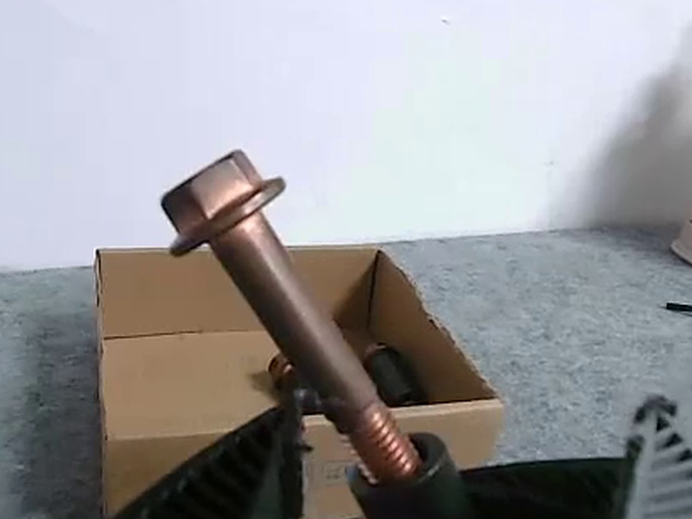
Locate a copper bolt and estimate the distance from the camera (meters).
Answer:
[290,315], 0.119 meters

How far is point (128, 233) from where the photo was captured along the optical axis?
473 millimetres

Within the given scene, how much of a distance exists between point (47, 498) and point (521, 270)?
35.4cm

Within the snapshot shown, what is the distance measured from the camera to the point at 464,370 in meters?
0.326

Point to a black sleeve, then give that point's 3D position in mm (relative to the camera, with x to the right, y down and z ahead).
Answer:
(424, 509), at (14, 45, 132)

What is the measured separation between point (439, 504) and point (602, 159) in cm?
52.1

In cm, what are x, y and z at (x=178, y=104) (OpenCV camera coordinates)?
(-9.9, -9.1, 45.1)

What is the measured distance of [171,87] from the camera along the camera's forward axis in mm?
446

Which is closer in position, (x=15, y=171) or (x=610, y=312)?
(x=15, y=171)

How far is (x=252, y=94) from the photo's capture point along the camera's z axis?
0.466 metres

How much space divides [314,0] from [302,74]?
43mm

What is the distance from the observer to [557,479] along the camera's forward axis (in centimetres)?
14.4

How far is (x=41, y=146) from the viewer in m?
0.431

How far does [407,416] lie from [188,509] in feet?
0.632

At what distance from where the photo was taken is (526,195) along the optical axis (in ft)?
1.931

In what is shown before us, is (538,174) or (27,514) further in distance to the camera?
(538,174)

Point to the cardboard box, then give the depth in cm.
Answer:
(215, 384), 36.6 cm

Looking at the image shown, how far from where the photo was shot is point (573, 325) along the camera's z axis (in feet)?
1.532

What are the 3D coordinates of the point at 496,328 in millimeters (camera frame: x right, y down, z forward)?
(91, 42, 454)

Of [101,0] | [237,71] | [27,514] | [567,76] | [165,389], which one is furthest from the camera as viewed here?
[567,76]
